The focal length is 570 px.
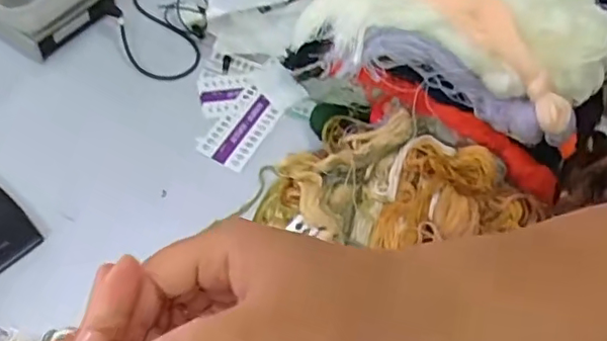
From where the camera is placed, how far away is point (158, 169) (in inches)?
33.98

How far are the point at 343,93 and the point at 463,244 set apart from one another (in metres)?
0.635

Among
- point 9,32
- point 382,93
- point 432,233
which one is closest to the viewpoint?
point 432,233

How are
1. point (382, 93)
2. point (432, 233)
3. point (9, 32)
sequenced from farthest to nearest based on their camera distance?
point (9, 32)
point (382, 93)
point (432, 233)

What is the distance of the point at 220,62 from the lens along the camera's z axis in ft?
3.219

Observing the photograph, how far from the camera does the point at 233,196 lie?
2.841 ft

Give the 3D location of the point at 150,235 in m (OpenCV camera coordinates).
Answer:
(-0.225, 0.095, 0.822)

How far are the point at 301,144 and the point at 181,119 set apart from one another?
0.201 m

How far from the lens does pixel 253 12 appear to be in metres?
1.047

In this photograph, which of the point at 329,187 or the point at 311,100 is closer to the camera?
the point at 329,187

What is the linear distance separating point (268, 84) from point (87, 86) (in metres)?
0.300

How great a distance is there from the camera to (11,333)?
0.713 m

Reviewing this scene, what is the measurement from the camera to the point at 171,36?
1.009m

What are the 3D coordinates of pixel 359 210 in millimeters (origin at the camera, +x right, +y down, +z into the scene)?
(81, 58, 818)

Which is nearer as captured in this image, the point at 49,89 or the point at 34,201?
the point at 34,201

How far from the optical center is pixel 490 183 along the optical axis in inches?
32.04

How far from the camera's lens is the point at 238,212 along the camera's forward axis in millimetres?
863

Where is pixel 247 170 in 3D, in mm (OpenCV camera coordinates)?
(-89, 0, 893)

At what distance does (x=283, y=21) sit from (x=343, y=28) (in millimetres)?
194

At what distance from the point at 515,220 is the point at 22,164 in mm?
721

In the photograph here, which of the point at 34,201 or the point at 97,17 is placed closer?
the point at 34,201

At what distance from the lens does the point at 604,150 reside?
1.517 metres

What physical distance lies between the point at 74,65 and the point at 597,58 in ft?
2.651
